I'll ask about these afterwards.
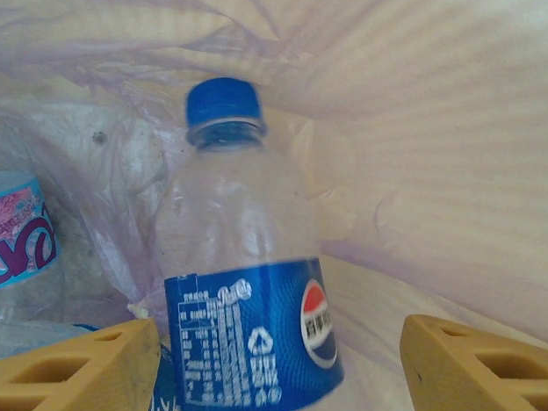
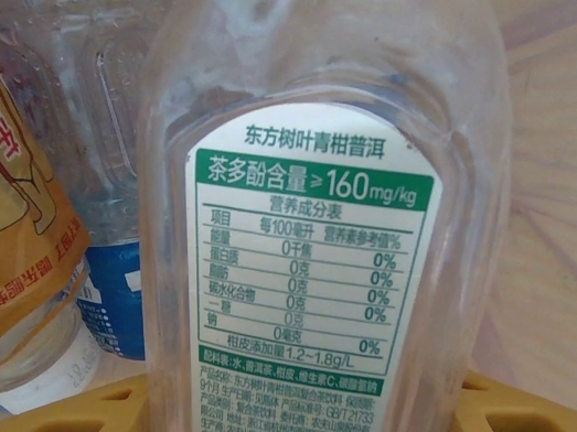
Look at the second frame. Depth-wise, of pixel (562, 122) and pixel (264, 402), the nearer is pixel (264, 402).
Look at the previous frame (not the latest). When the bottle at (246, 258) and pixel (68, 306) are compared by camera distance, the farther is pixel (68, 306).
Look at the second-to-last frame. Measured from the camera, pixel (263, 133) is 0.13 m away.
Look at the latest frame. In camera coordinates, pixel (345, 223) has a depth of 0.05 m.
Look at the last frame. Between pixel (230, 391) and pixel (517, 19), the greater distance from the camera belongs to pixel (517, 19).
